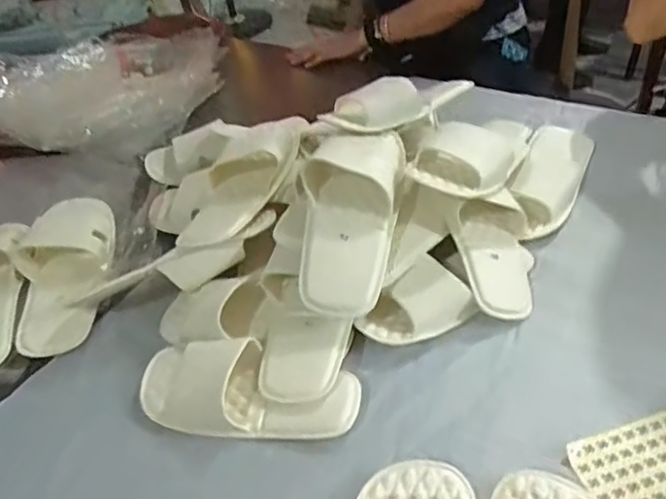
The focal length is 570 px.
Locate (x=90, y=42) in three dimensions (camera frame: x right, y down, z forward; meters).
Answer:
(-0.552, -0.472, 1.293)

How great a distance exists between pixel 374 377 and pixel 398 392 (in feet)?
0.101

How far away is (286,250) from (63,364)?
1.014ft

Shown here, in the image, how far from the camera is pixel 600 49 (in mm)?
2356

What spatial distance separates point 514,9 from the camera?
1.285m

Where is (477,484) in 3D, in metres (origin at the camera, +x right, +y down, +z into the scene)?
(0.132, 0.215, 0.518)

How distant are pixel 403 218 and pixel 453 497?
31.9 cm

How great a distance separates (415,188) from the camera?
71.7 cm

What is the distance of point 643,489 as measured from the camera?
0.482 m

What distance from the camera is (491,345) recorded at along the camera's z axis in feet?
2.024

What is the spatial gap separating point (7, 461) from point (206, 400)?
23.5 centimetres

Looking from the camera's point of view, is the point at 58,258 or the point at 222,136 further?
the point at 222,136

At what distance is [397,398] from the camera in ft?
1.915

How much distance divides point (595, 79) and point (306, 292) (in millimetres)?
2267

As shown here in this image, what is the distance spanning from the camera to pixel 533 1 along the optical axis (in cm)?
244.1

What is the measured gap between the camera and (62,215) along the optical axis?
82.0cm

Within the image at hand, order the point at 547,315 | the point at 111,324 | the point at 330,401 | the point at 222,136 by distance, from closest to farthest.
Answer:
the point at 330,401, the point at 547,315, the point at 111,324, the point at 222,136

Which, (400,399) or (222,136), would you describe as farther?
(222,136)

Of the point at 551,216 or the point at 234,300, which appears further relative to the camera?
the point at 551,216

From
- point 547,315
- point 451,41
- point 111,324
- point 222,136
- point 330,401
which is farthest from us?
point 451,41

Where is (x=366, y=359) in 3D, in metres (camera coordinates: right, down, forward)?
(0.037, 0.120, 0.620)

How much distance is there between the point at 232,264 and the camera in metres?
0.694

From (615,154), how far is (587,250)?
0.214 m
